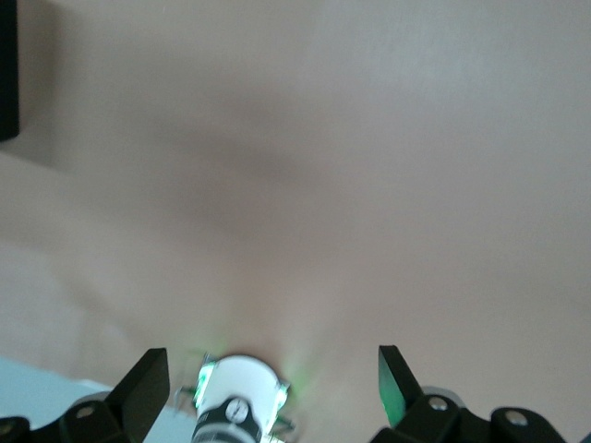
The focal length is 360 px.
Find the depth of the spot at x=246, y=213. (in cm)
I'd say 59.6 cm.
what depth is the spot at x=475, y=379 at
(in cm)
The spot at x=475, y=379 sits about 68.0 cm away.
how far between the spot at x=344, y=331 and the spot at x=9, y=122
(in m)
The distance is about 0.662 m.
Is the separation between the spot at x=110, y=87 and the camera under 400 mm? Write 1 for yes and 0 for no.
0
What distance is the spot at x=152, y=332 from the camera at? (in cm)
Estimated at 73.1 cm.
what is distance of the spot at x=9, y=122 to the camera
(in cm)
It's 55.8 cm away.
